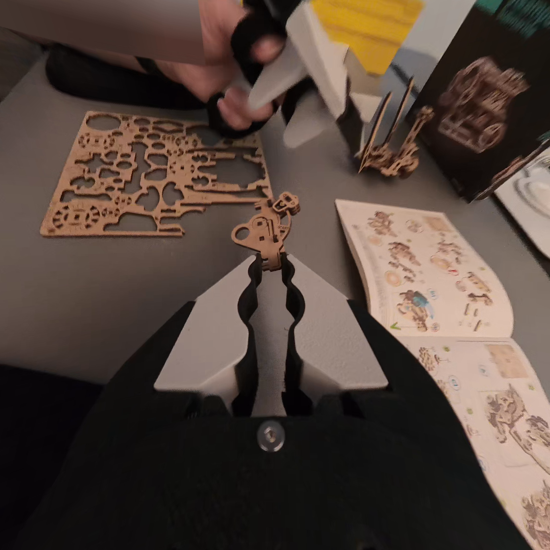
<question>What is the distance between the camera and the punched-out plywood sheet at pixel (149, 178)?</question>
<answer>21.7 cm</answer>
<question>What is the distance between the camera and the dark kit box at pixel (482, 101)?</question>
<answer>27.3 cm</answer>
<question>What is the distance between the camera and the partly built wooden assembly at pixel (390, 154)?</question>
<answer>28.4 cm</answer>
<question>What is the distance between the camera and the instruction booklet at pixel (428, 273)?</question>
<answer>20.7 cm</answer>
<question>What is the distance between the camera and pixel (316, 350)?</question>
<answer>7.4 cm</answer>
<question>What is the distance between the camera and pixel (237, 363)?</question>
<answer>7.0 cm</answer>
